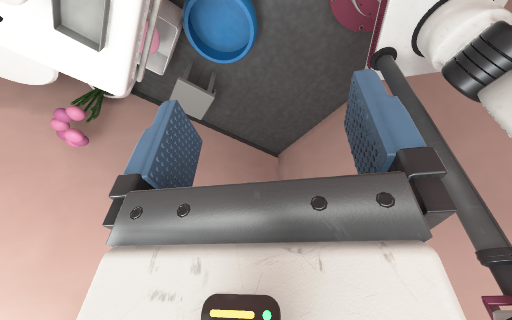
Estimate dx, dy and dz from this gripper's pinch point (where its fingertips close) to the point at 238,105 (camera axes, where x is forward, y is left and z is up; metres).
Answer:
(1.761, 0.161, 0.457)

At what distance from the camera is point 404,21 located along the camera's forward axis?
27.35 inches

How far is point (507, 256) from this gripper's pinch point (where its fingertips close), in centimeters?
54.0

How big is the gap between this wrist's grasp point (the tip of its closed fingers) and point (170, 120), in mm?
53

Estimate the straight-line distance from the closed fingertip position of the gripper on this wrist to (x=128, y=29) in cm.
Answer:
69.0

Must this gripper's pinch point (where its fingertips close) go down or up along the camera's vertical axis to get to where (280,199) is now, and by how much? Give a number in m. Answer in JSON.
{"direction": "down", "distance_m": 0.041}

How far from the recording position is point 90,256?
1139 mm

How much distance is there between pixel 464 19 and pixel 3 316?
197.8 centimetres

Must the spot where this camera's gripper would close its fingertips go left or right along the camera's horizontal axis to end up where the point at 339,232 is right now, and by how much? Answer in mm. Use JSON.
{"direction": "right", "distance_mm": 17}

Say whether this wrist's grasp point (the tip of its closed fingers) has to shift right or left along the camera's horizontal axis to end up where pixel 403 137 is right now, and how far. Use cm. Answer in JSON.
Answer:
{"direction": "right", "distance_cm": 4.8}

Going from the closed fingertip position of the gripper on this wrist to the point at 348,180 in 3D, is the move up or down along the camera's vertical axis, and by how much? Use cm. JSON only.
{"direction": "down", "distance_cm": 3.5}

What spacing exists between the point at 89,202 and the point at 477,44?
1787 mm

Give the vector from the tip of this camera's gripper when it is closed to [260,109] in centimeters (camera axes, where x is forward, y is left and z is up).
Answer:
(178.9, -3.6, 42.8)

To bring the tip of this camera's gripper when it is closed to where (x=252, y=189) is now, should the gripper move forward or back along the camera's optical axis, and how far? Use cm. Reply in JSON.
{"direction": "back", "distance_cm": 5.9}

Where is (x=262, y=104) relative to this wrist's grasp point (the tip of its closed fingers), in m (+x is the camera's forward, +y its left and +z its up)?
(1.742, -0.052, 0.461)

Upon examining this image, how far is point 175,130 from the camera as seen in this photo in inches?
4.63

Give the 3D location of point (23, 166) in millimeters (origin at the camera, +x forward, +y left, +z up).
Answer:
(1161, 1273, -36)

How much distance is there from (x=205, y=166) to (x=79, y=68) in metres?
1.18

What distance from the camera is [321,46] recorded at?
1.45 meters

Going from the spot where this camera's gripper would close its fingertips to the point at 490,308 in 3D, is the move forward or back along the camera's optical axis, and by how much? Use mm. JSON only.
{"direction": "forward", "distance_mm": 246}
